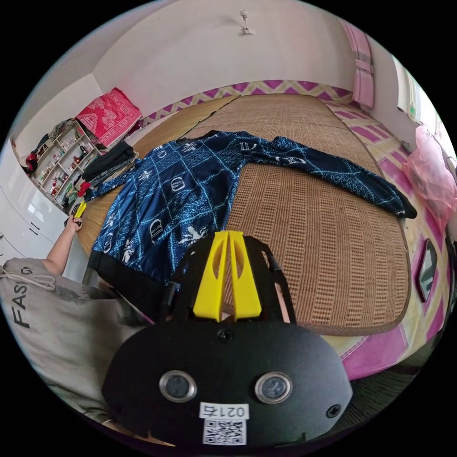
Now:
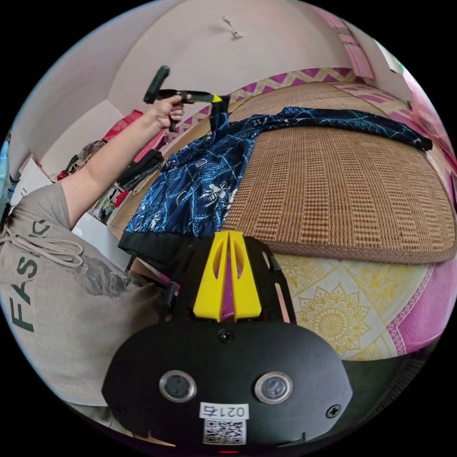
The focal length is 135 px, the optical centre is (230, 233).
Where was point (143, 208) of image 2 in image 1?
[110, 223]
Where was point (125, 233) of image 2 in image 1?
[94, 251]
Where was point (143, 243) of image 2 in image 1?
[118, 275]
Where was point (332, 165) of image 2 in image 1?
[312, 238]
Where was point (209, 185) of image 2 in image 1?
[188, 228]
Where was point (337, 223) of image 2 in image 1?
[302, 303]
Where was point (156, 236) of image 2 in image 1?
[133, 273]
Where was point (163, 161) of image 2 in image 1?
[133, 157]
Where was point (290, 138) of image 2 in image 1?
[277, 185]
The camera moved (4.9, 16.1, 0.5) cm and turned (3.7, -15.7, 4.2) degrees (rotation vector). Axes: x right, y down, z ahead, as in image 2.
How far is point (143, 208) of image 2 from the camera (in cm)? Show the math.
Same point in image 1: (110, 223)
Lens distortion: too large to triangulate
Estimated depth ≈ 62.9 cm
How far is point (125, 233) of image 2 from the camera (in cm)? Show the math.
Same point in image 1: (94, 251)
Lens distortion: too large to triangulate
Estimated depth ≈ 57.8 cm
